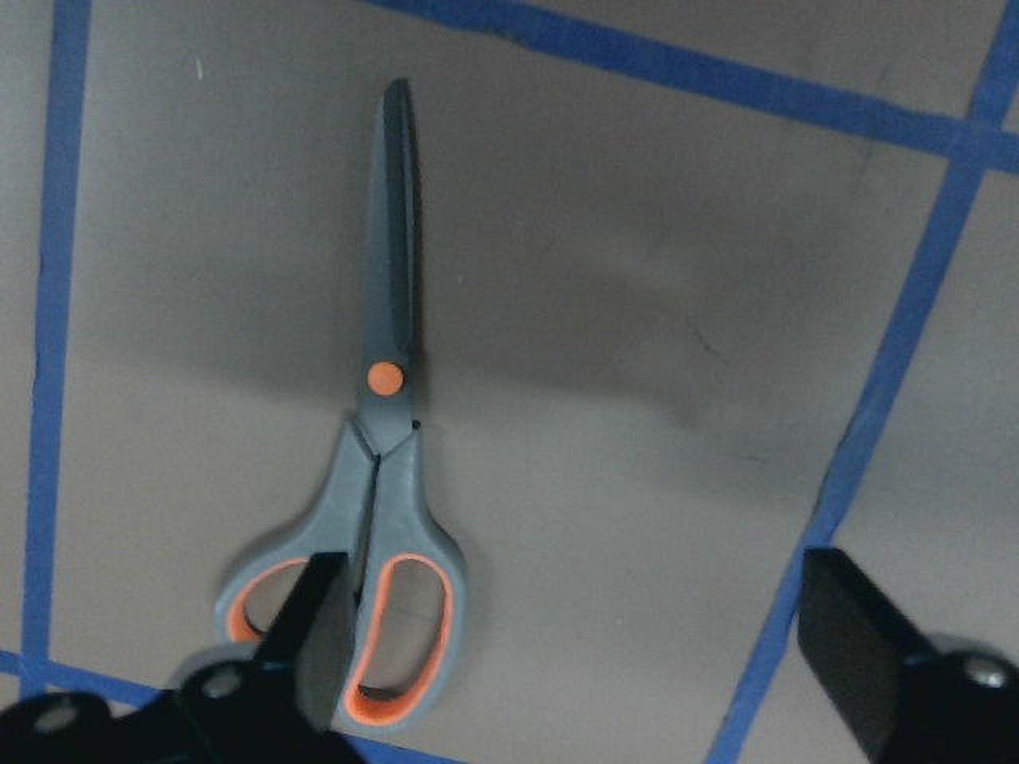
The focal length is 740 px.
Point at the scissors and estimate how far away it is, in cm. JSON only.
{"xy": [370, 516], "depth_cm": 21.3}
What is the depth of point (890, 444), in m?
0.206
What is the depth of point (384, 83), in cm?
18.8
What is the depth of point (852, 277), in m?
0.196
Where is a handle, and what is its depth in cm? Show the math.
Location: (405, 532)
Opposite edges: (366, 576), (466, 593)
Size in pixels = √((466 - 366)² + (593 - 576)²) = 101 px
Actual size ≈ 3.0 cm
Distance from the camera = focal length · actual size / size in pixels = 740 · 3.0 / 101 = 22.0 cm
